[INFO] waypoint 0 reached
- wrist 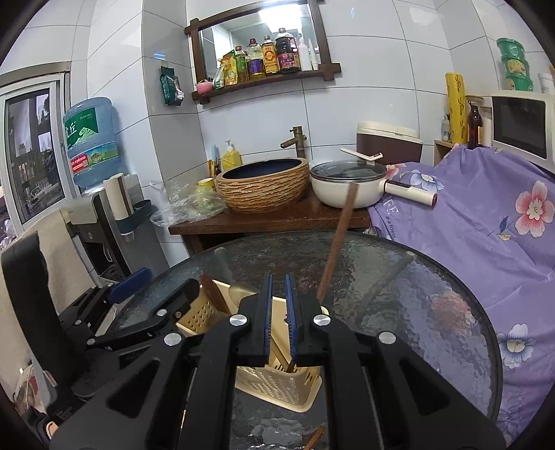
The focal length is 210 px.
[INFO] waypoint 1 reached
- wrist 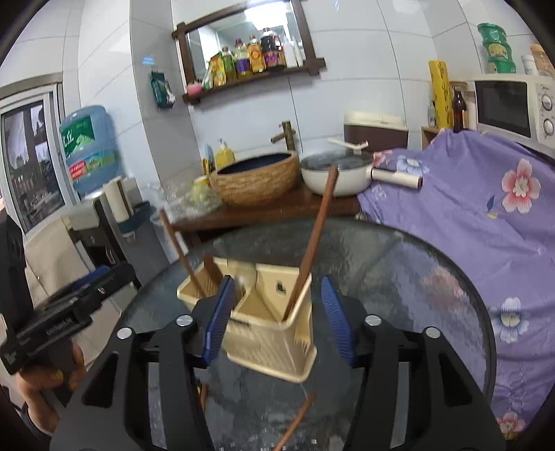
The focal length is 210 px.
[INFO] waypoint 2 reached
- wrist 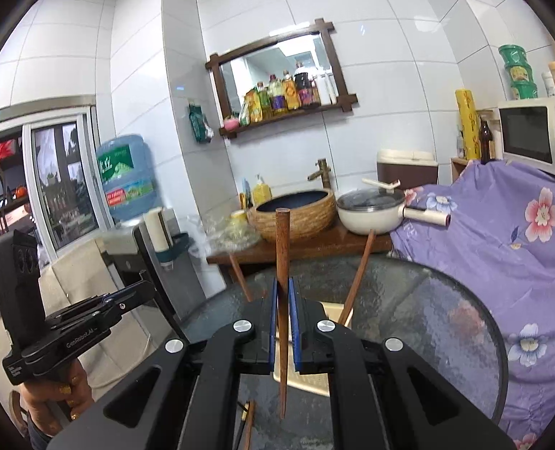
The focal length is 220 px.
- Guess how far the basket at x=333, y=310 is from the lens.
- 28.2 centimeters
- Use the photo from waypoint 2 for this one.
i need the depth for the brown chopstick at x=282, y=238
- 11.4 centimeters
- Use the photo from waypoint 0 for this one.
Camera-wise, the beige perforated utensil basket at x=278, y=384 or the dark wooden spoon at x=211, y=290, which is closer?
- the beige perforated utensil basket
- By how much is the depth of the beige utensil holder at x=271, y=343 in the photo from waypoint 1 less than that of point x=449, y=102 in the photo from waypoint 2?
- 60.6 centimeters
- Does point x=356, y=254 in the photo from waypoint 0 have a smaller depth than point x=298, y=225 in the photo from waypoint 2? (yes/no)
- yes
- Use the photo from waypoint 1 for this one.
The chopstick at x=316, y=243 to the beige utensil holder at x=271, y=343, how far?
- 11.1 centimeters
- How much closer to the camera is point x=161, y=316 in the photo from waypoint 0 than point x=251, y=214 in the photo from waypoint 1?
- 66.3 centimeters
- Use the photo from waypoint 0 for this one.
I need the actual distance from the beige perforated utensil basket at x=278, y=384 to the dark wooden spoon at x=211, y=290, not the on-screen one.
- 12.6 centimeters
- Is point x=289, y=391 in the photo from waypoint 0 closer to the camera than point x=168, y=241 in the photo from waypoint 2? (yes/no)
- yes
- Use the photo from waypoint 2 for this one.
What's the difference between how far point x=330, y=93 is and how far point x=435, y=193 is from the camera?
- 24.1 centimeters
